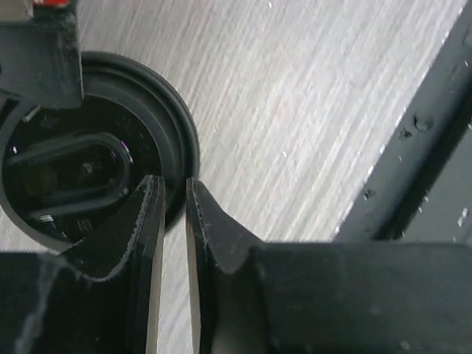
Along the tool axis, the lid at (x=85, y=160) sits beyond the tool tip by 10 mm.
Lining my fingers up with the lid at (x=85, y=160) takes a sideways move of 34 mm left.
